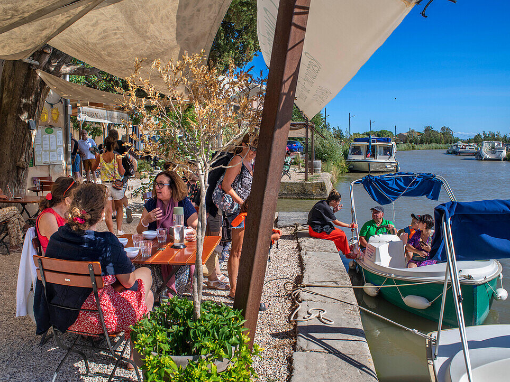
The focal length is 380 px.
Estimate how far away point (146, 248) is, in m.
3.32
